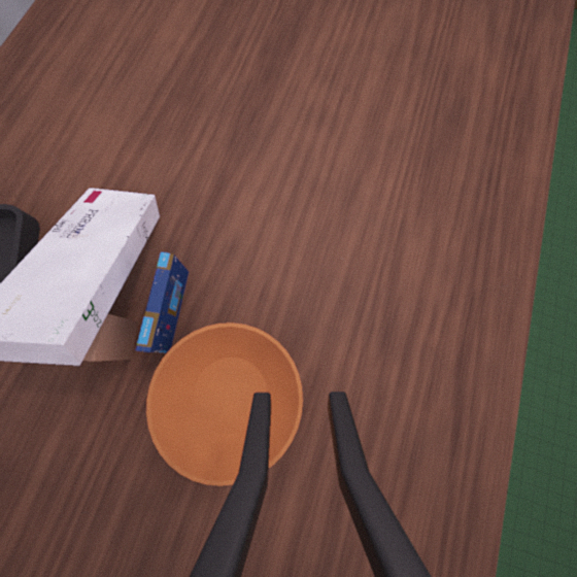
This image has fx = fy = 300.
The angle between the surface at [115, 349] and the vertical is 0 degrees.
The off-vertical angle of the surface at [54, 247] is 59 degrees.
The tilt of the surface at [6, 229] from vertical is 90 degrees.
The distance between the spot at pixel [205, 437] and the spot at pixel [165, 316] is 11 cm.
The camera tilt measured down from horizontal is 77 degrees.
